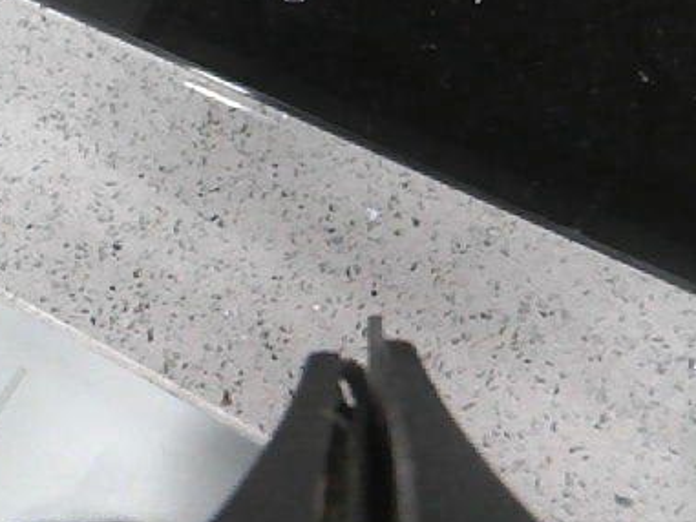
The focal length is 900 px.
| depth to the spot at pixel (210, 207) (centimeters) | 26.0 |
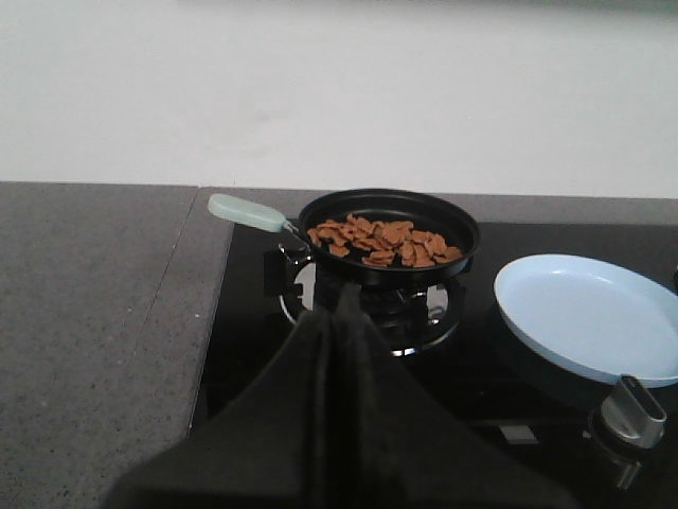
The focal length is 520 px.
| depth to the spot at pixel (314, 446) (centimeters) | 7.4 |
